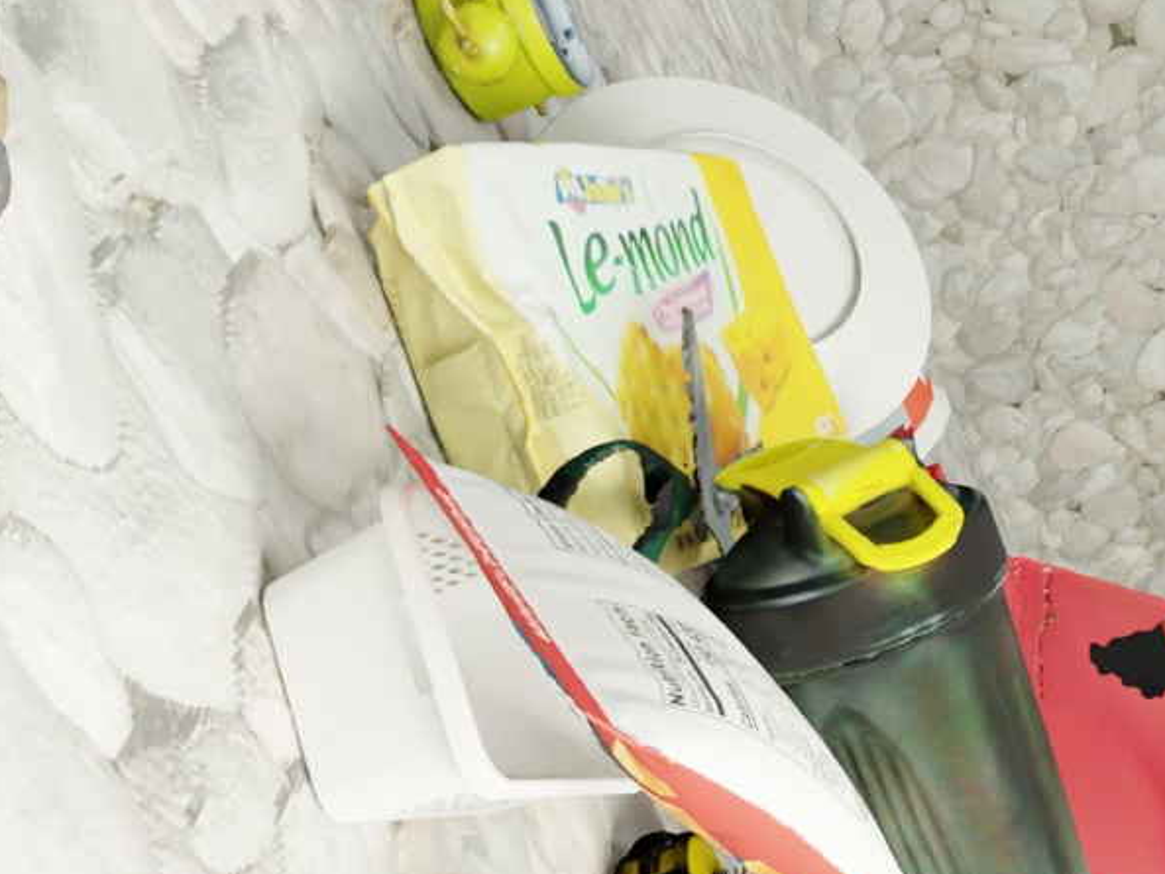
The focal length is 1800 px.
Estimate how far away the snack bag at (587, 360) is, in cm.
68.6
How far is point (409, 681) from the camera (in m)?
0.46
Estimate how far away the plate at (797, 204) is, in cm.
83.7
